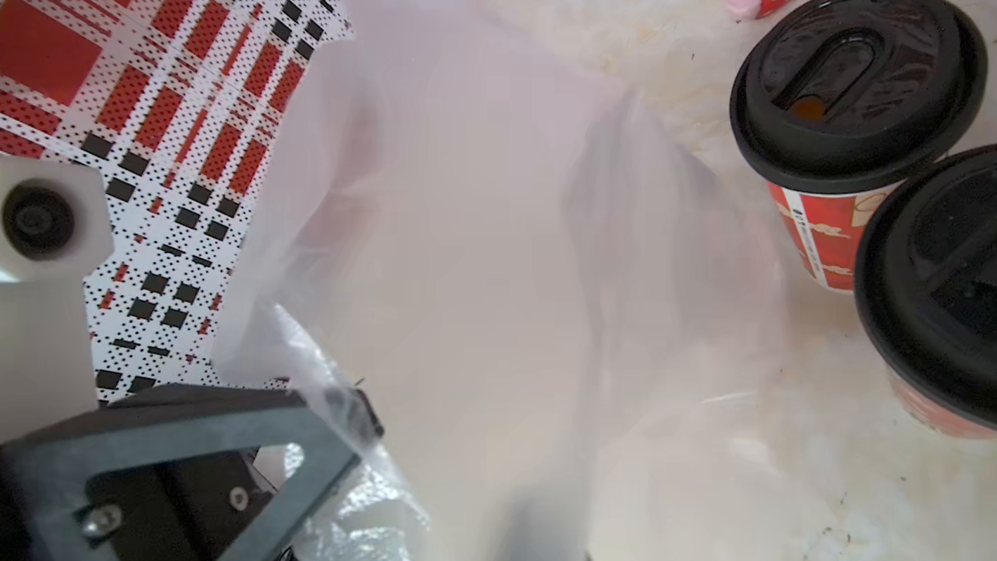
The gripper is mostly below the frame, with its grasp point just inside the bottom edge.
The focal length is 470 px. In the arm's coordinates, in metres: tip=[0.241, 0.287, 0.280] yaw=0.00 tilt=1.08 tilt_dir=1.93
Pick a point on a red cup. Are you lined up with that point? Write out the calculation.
Red cup: pixel (858, 86)
Going straight down, the gripper lands at: (775, 547)
Error right in the image ≈ 0.091 m
Error up in the image ≈ 0.145 m
Image right, in the arm's axes = (cos(yaw), sin(yaw)) = (cos(0.00), sin(0.00)) = (1.000, 0.000)
Image up, in the arm's axes = (-sin(yaw), cos(yaw)) = (0.000, 1.000)
Move = error right × image right + error up × image up = 0.091 × (1.000, 0.000) + 0.145 × (0.000, 1.000) = (0.091, 0.145) m
Goal = tip + move = (0.241, 0.287) + (0.091, 0.145) = (0.332, 0.432) m
Distance to move = √(0.091² + 0.145²) = 0.171 m
Lined up (within 0.02 m)? 0.171 ≥ 0.02, so no
